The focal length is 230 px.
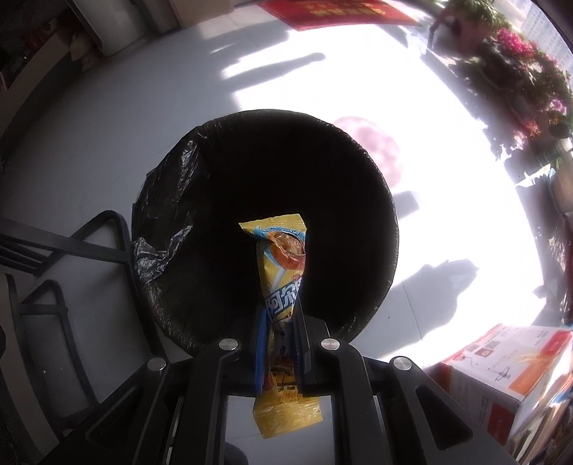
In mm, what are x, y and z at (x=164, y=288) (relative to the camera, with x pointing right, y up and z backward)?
(-125, -57, -211)

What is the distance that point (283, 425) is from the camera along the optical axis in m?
0.080

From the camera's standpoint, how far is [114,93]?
68.8 cm

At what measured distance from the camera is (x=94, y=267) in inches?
19.92

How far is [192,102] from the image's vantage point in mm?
613

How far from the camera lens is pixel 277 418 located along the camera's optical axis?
81mm

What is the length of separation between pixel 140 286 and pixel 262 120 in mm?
220

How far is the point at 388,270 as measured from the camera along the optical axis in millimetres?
196

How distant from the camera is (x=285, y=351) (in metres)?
0.098

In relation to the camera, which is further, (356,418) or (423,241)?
(423,241)

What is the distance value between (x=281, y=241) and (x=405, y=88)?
0.791m

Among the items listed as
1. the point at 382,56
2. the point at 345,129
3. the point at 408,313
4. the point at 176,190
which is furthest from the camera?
the point at 382,56

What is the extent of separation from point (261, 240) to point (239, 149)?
6.67 inches

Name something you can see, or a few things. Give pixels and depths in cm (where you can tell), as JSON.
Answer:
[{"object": "yellow snack wrapper", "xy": [284, 265], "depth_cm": 11.3}, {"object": "black liner", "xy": [166, 212], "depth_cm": 22.4}, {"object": "cardboard box", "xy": [507, 367]}]

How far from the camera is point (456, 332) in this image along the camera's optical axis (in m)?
0.425

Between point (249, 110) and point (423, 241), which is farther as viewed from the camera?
point (423, 241)

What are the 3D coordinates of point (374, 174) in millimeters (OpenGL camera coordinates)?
(89, 59, -220)

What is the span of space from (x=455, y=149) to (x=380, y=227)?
0.584 metres
